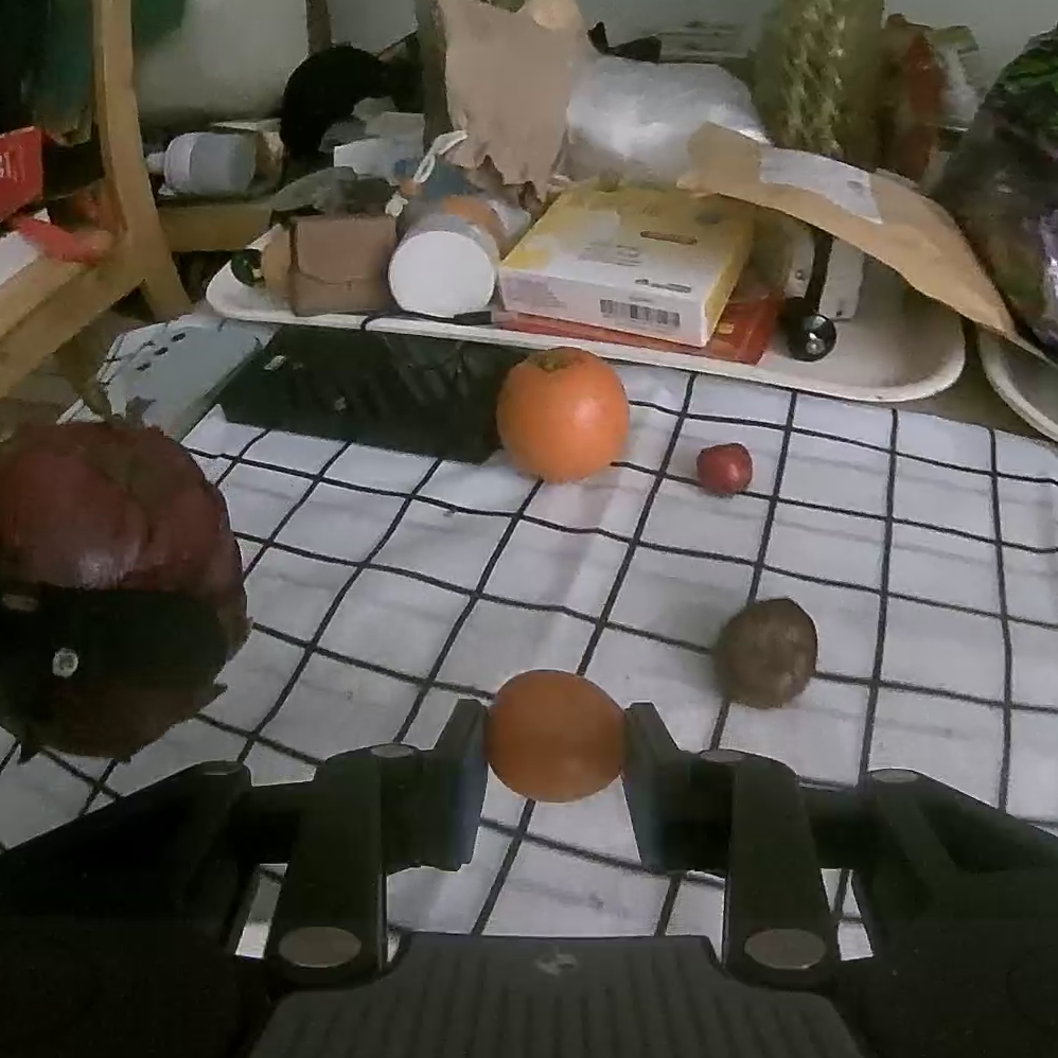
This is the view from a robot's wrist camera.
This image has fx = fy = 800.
> Looking at the picture, what's the actual width of the brown round fruit at (768, 653), in centimetres?
3.3
> Which is closer to the camera if you compare the small red fruit at (722, 468) and the brown round fruit at (768, 653)?
brown round fruit
> How far is the small orange fruit at (556, 736) from where the picture was taken, in centimetres?
13.4
